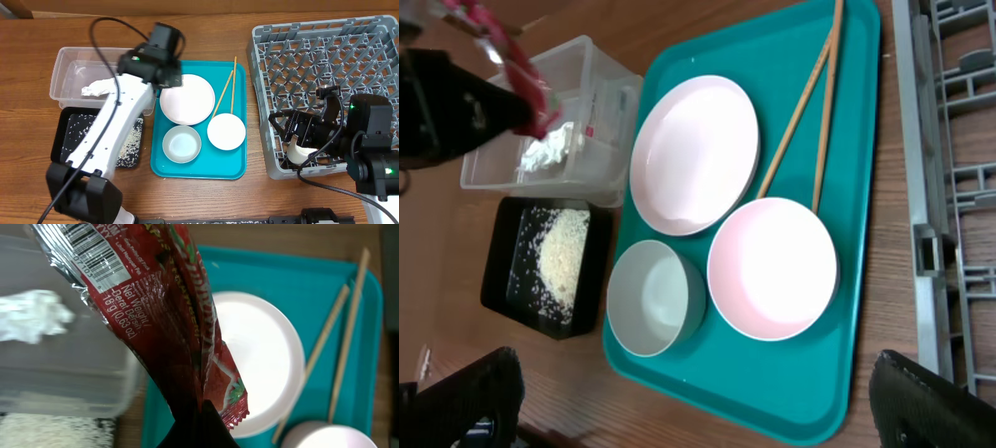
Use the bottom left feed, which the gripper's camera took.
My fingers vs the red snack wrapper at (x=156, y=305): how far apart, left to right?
18 mm left
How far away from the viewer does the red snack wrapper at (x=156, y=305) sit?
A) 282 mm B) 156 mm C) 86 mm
C) 86 mm
